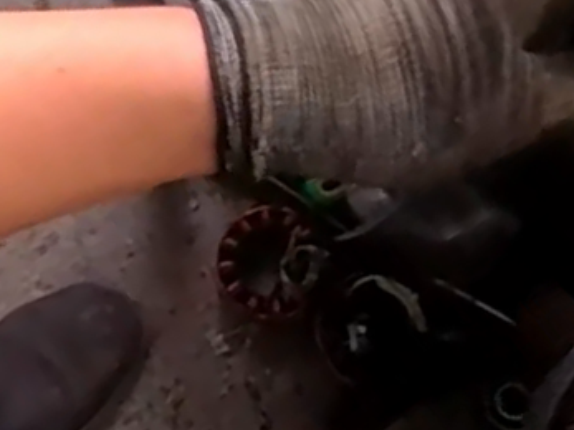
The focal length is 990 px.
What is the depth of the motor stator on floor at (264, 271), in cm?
78.3
